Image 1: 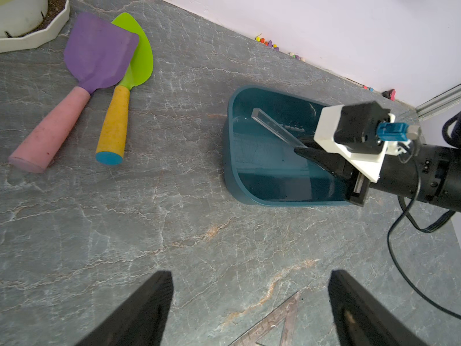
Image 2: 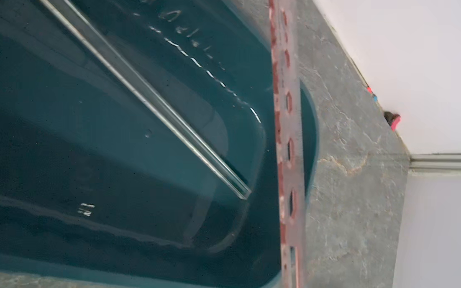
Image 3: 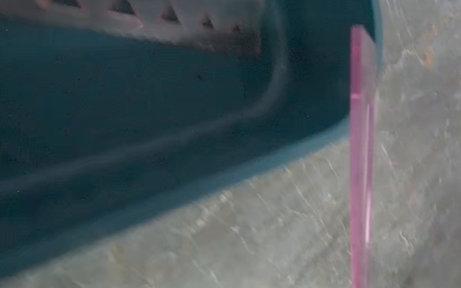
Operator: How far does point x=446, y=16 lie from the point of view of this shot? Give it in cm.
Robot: 29.9 cm
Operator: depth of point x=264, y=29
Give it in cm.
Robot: 21.3 cm
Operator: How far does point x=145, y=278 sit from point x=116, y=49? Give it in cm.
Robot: 9.3 cm
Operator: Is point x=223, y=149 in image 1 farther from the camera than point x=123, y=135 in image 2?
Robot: yes
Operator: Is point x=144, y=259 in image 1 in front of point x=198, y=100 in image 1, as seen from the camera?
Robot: yes
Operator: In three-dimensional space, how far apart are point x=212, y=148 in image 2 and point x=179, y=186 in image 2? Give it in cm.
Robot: 4.1 cm
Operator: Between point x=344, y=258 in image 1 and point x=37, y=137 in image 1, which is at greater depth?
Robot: point x=344, y=258 in image 1
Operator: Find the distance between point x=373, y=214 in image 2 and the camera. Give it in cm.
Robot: 46.2 cm
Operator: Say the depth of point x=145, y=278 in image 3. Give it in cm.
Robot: 18.6 cm
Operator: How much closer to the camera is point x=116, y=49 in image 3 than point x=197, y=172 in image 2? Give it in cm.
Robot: 5.5 cm
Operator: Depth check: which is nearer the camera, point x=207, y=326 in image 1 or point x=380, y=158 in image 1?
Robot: point x=380, y=158 in image 1
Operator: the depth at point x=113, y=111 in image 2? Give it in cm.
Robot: 20.4 cm
